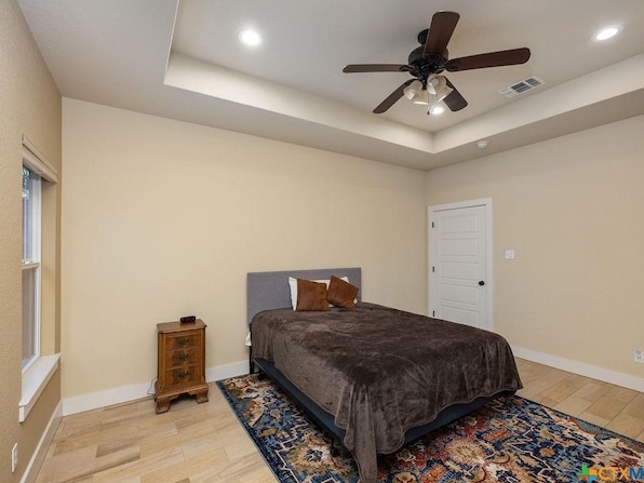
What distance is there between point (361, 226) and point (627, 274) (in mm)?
2986

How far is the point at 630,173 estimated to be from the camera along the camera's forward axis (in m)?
3.07

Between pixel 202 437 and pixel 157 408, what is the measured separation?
2.09 ft

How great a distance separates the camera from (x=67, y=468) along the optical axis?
79.4 inches

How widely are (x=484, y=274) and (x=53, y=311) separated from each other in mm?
4825

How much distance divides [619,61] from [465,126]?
151cm

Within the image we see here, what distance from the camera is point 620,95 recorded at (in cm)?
262

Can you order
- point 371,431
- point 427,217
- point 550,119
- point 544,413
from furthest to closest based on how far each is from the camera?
point 427,217 > point 550,119 > point 544,413 > point 371,431

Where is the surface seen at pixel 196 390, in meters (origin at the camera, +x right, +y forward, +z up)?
(-1.13, 2.83, -1.35)

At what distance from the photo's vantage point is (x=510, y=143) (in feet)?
12.6

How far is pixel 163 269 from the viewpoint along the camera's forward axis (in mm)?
3131

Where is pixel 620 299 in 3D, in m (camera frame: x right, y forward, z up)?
(3.13, 3.15, -0.61)

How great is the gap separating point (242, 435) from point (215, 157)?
267 cm

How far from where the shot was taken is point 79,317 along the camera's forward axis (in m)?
2.79

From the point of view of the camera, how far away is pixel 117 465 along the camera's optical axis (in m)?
2.05

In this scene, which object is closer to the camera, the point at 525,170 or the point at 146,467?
the point at 146,467

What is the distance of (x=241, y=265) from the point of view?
355 centimetres

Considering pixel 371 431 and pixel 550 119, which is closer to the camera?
pixel 371 431

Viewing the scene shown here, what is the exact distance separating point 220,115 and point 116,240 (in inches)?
61.4

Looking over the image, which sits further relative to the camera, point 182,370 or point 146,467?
point 182,370

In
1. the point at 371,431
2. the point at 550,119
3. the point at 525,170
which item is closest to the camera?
the point at 371,431

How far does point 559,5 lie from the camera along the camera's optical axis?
203cm

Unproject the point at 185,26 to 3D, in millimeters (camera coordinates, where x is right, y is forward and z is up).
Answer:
(-1002, 2282, 1584)
